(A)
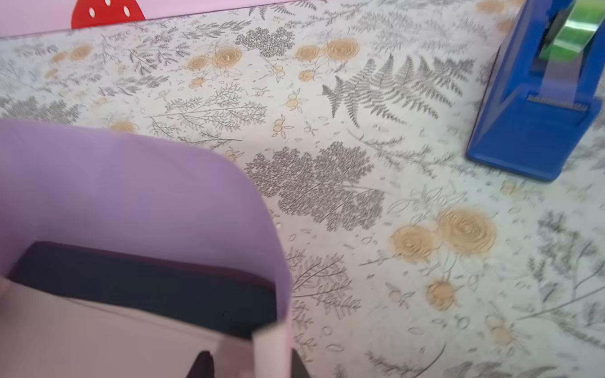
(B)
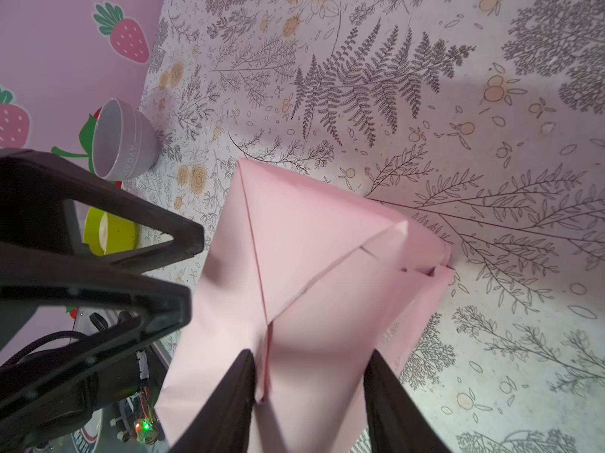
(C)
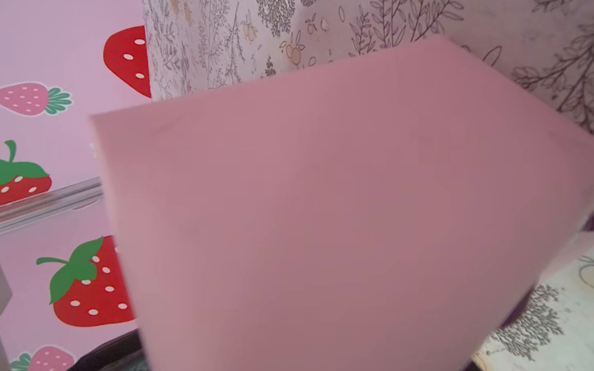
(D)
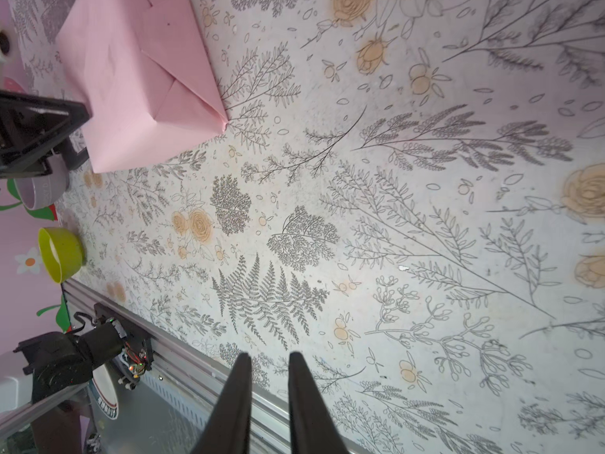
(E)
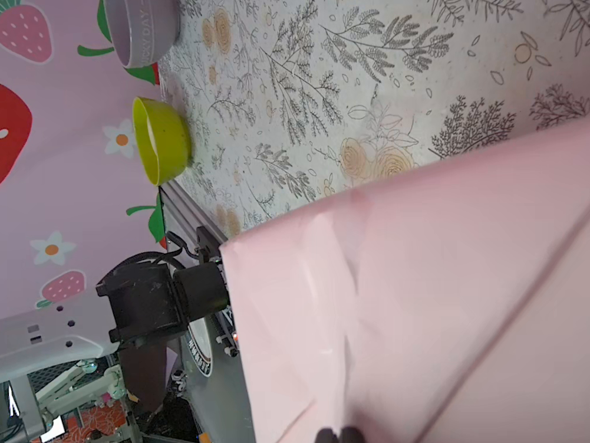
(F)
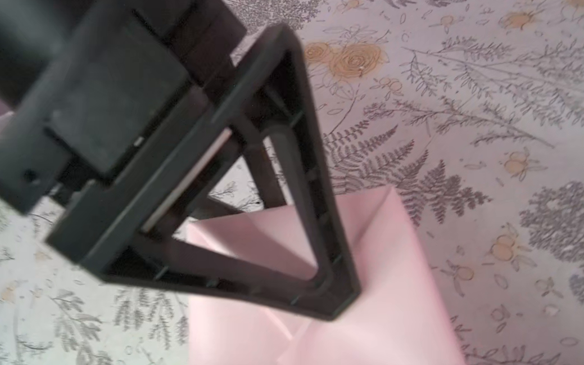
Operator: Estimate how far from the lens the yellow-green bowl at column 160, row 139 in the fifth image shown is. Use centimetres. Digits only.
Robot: 53.8
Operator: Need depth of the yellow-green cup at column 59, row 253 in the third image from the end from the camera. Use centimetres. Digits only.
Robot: 46.2
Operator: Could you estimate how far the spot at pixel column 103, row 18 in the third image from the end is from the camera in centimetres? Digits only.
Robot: 20.1
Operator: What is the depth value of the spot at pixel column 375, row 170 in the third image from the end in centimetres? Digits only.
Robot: 20.3
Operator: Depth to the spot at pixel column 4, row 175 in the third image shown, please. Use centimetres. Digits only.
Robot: 64.3
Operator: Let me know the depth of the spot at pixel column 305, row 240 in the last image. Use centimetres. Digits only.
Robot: 14.3
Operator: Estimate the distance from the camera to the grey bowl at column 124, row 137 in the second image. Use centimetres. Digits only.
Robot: 35.7
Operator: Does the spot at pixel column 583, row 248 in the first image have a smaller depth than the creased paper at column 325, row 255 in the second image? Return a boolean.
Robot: False
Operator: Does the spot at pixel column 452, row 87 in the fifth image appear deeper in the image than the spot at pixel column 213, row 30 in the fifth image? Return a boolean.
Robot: False
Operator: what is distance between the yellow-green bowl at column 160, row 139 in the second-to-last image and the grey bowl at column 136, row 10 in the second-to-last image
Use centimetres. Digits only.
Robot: 14.1
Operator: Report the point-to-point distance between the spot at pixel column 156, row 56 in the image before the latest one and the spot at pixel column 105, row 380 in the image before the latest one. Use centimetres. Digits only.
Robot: 118.3
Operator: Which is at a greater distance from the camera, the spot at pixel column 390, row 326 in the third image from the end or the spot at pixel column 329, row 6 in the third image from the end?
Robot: spot at pixel column 390, row 326 in the third image from the end
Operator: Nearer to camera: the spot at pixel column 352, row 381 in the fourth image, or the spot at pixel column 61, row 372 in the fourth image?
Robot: spot at pixel column 352, row 381 in the fourth image
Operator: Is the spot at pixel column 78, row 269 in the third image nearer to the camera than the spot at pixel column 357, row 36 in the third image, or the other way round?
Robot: spot at pixel column 357, row 36 in the third image
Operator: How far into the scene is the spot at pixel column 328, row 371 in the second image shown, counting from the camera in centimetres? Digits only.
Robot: 7.9
